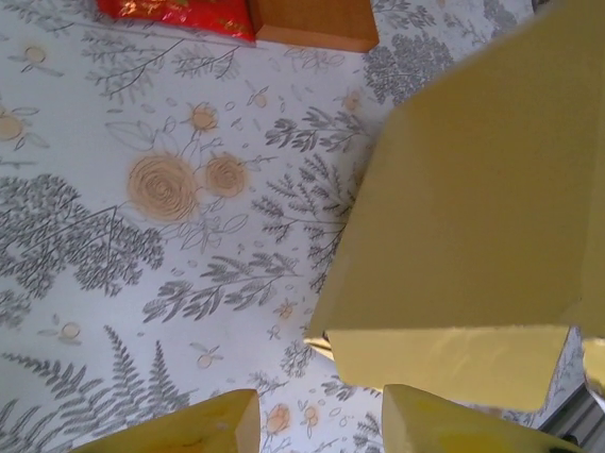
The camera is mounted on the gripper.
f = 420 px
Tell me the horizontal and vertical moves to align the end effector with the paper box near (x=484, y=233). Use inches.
2.8 to the right, then 0.1 up
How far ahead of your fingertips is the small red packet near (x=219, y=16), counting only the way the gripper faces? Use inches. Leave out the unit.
9.1
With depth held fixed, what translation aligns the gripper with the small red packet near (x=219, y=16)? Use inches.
2.5 to the left, then 3.7 up
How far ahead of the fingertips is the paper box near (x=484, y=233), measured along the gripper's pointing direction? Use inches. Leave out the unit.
3.8
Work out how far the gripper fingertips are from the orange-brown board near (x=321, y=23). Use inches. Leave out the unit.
11.9
